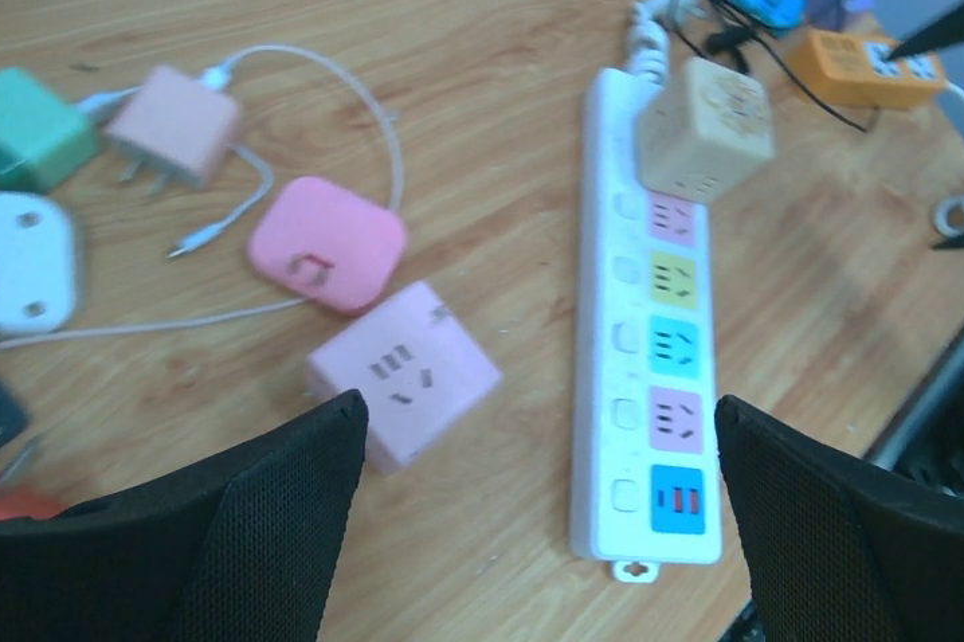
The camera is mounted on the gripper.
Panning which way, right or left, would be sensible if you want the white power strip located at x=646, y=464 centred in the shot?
right
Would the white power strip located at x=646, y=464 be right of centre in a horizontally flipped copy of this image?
no
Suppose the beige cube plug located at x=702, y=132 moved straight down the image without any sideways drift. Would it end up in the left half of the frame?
no
